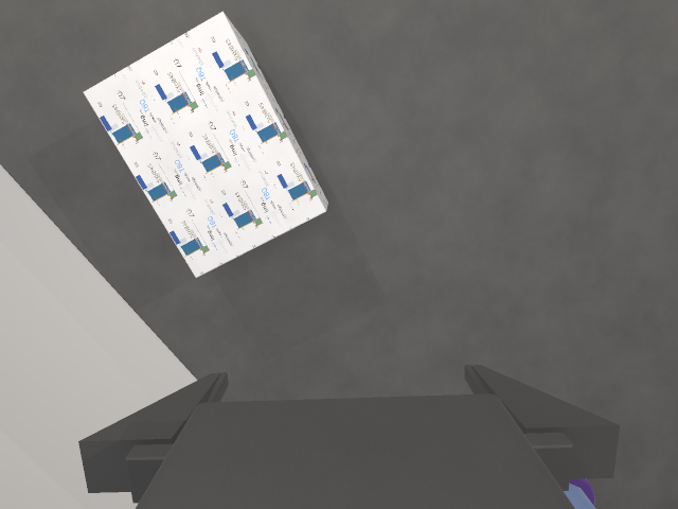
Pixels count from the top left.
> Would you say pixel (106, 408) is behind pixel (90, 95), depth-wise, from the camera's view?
yes
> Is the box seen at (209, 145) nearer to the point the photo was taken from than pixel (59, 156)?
yes
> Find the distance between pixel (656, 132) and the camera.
44.8 centimetres
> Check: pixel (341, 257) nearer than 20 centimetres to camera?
no
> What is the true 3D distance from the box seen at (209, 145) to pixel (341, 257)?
19.3 centimetres
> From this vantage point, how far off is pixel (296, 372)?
50.9 centimetres
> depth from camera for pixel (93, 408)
147.9 centimetres
